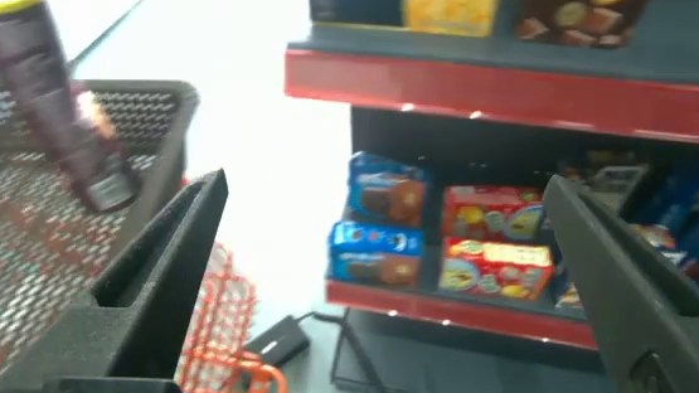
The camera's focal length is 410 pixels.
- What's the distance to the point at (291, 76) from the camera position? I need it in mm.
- About 334 mm
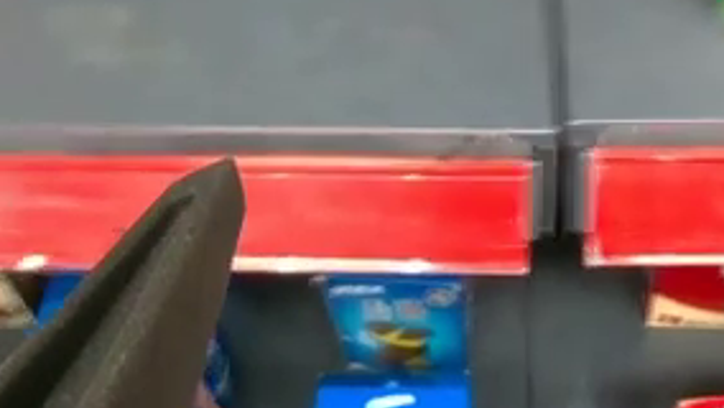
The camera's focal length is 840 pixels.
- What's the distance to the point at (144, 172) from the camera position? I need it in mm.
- About 271 mm
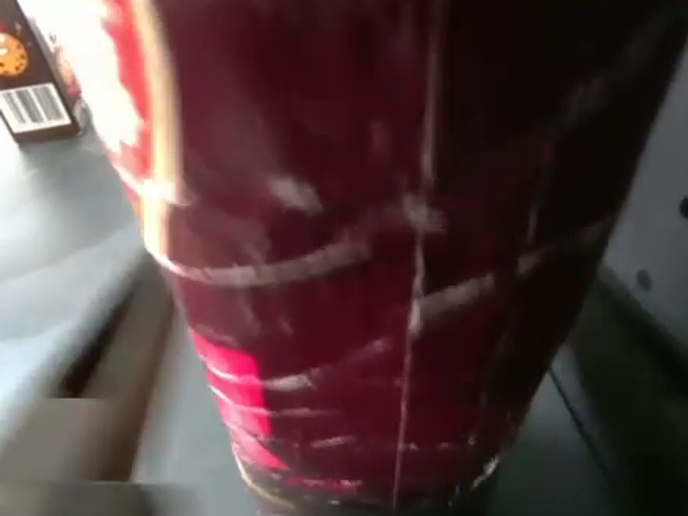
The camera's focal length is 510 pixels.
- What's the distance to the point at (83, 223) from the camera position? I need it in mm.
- About 273 mm
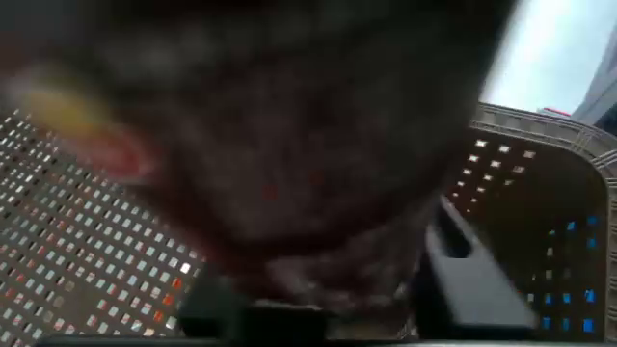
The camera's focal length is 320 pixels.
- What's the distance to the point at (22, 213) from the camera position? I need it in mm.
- About 280 mm
